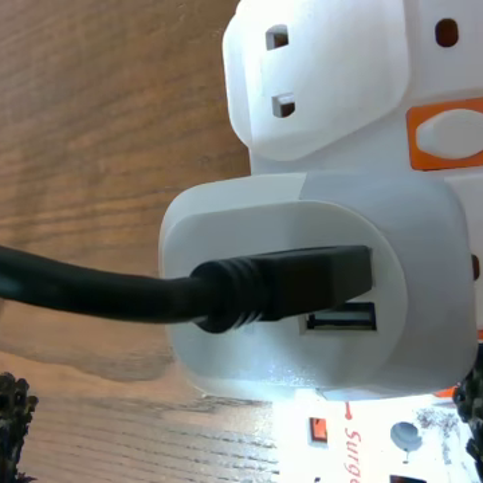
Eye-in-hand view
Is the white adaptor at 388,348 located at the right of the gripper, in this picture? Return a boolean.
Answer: true
